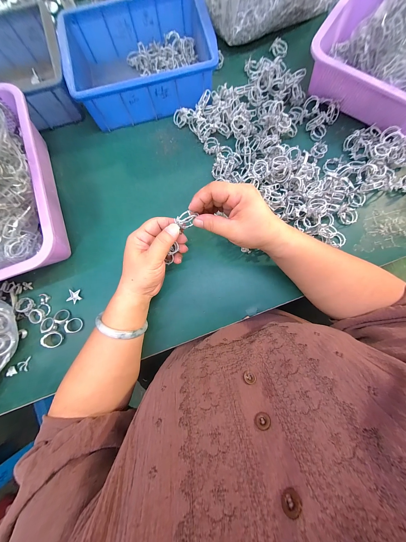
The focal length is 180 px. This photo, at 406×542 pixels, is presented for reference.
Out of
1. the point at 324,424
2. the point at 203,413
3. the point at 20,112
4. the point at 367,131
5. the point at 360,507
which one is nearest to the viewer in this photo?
the point at 360,507

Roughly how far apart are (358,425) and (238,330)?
0.16m

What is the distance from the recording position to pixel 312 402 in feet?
0.49

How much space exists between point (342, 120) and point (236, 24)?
0.26 metres

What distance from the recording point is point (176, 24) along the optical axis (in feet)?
1.11

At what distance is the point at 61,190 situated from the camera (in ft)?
1.09

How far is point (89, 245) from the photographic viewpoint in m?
0.32

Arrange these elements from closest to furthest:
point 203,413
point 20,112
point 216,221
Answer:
1. point 203,413
2. point 216,221
3. point 20,112

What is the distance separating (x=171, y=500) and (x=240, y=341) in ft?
0.48

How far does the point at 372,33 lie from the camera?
0.27m

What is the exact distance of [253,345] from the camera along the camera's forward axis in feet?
0.69

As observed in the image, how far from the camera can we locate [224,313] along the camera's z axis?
0.29 m

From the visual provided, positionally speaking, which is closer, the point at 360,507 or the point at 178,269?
the point at 360,507

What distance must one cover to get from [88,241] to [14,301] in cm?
15.3

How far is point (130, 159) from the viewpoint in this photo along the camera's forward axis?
0.34m

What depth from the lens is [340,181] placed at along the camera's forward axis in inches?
11.54

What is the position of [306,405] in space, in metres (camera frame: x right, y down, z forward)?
(0.086, 0.112, 0.150)

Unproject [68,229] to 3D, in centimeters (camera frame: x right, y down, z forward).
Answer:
(-23.9, -7.3, 32.0)

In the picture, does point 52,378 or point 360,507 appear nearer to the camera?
point 360,507

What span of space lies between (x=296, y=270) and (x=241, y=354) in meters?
0.13

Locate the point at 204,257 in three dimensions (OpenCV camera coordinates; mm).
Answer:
(3, -23, 309)

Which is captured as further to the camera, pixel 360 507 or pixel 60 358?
pixel 60 358

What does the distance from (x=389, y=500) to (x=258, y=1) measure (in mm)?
643
